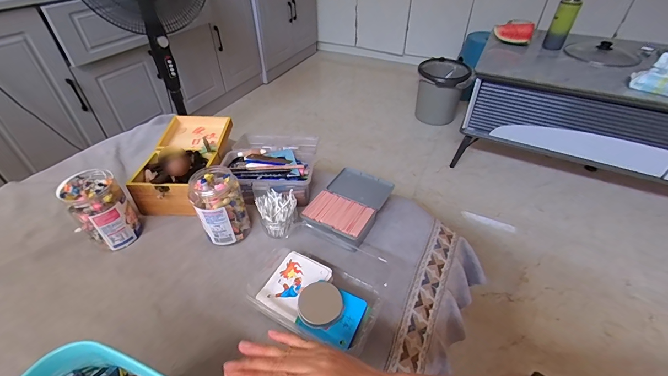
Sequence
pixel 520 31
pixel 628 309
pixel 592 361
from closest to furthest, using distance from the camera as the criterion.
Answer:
pixel 592 361 < pixel 628 309 < pixel 520 31

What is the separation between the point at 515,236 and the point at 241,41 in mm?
1771

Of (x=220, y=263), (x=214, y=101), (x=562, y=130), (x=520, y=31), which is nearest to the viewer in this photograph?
(x=220, y=263)

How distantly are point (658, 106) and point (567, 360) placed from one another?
861 millimetres

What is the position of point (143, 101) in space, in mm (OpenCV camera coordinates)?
(-896, -405, 1483)

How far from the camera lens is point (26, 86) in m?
1.095

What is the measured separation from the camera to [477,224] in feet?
4.111

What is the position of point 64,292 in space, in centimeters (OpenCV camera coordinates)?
(-44.2, 17.1, 51.8)

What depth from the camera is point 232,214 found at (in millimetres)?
568

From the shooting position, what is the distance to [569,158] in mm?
1255

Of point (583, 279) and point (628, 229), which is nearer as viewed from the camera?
point (583, 279)

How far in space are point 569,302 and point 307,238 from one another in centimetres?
93.1

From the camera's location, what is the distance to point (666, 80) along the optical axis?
1.030 meters

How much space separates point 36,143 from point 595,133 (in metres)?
2.022

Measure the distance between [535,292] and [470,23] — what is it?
1.945 metres

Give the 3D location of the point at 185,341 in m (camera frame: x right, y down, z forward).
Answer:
(-0.214, 0.222, 0.456)

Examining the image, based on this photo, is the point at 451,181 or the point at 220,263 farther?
the point at 451,181

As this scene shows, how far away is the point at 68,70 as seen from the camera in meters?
1.181

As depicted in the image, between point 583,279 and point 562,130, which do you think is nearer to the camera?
point 583,279

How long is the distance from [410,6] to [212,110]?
5.136ft

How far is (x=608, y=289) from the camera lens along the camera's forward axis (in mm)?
1022

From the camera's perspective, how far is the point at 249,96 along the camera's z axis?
2.067 meters

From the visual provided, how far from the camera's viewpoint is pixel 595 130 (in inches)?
45.03
